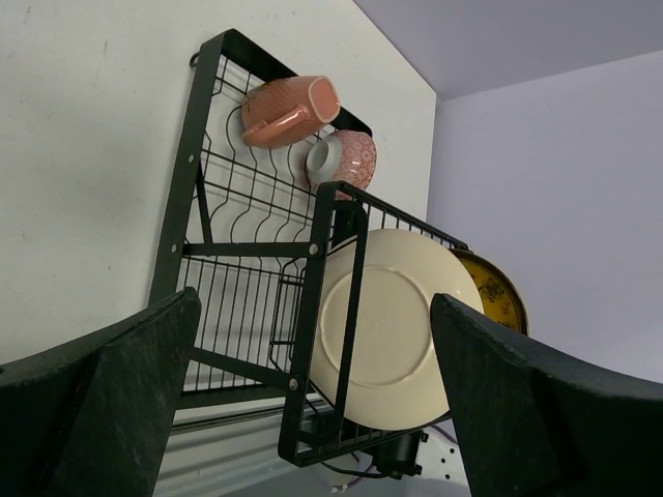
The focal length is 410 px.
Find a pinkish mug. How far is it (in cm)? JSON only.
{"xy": [288, 109], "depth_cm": 45.9}
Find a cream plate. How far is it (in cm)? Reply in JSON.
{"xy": [397, 388], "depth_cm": 28.0}
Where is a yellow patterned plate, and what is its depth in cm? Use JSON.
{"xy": [502, 302], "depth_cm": 37.5}
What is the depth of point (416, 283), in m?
0.288
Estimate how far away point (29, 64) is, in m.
0.356
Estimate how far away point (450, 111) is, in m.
1.021
